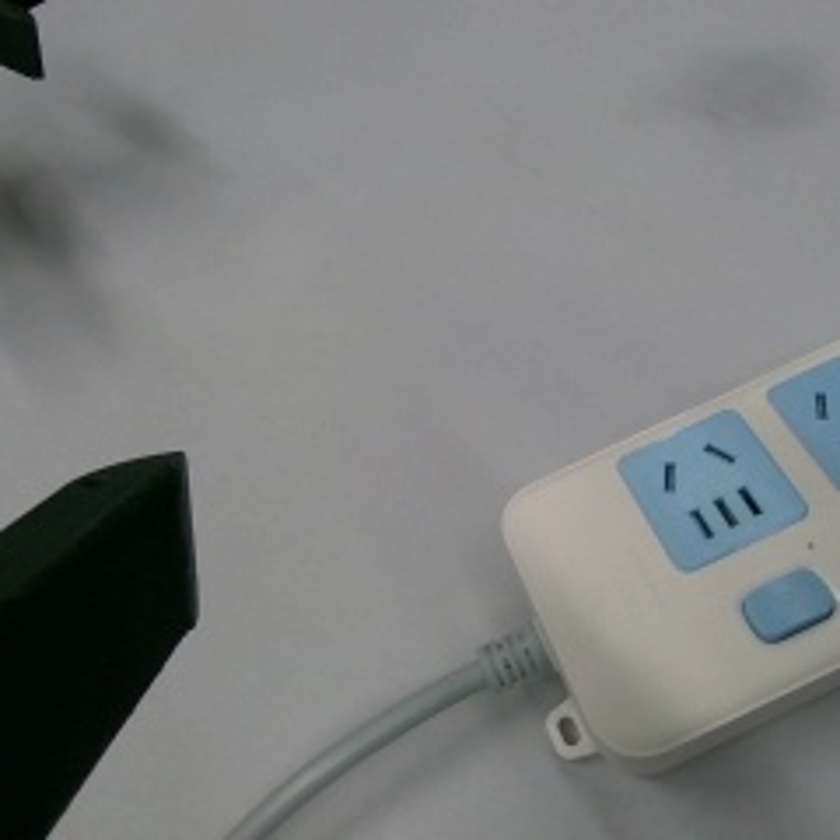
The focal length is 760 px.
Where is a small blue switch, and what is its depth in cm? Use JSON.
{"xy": [792, 607], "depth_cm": 16.4}
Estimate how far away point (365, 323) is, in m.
0.276
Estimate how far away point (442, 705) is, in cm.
18.3
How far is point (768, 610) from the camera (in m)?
0.164
